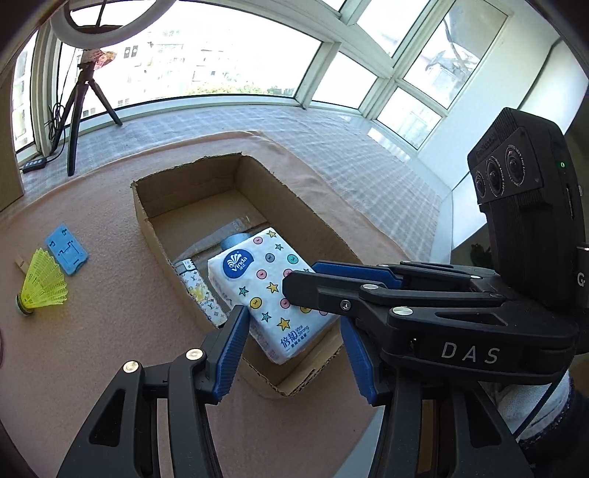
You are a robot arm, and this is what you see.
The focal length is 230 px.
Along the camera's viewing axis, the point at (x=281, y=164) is 17 in out.
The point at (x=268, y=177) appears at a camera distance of 11 in.
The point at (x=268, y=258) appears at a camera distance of 5 in.
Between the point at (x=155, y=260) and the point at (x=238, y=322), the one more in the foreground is the point at (x=238, y=322).
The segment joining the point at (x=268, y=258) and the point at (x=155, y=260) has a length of 6 in.
